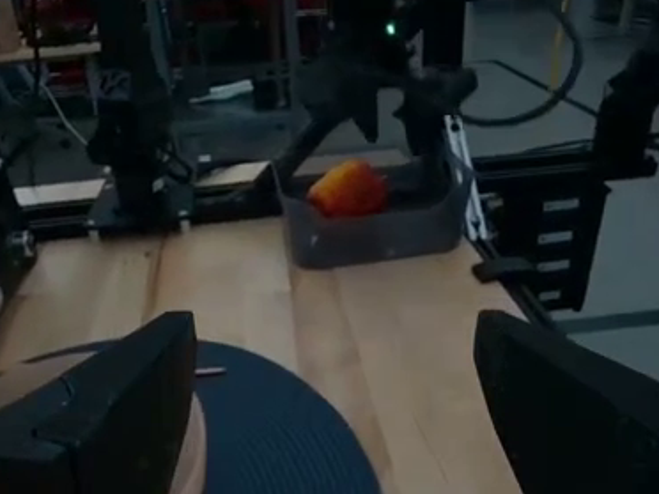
distance camera the grey bin
(in m) Leave out the unit.
Answer: 0.581
What's the range from the camera to the point at [408, 362], in m? Leave out the unit.
Answer: 0.461
